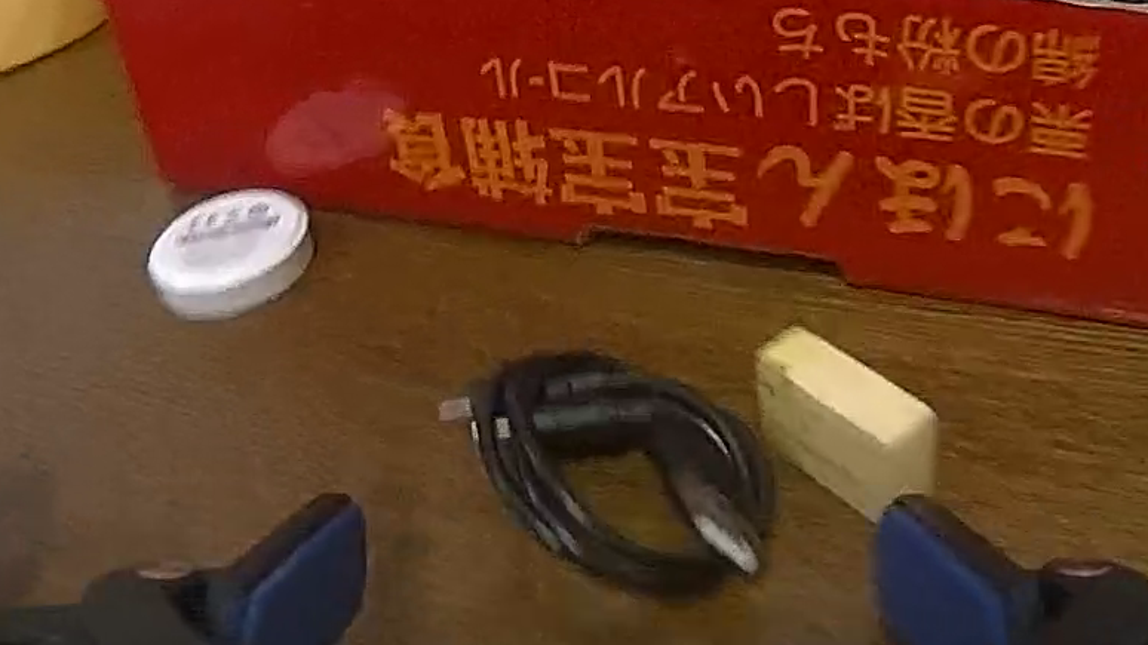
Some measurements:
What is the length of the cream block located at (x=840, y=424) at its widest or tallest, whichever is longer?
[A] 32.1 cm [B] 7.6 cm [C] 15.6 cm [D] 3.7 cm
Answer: D
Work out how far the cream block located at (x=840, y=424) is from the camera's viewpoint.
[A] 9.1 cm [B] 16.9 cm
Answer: B
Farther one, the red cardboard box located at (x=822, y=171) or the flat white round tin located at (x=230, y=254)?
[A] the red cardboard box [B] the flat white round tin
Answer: B
